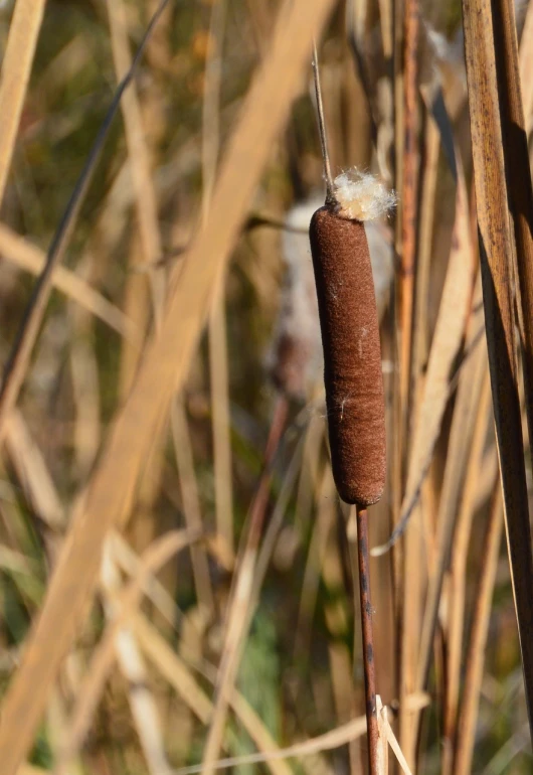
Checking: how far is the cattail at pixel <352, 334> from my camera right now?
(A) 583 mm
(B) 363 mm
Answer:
A
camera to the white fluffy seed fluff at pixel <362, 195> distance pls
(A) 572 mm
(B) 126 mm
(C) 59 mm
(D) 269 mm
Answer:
A
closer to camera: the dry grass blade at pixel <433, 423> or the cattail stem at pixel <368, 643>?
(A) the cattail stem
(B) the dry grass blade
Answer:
A
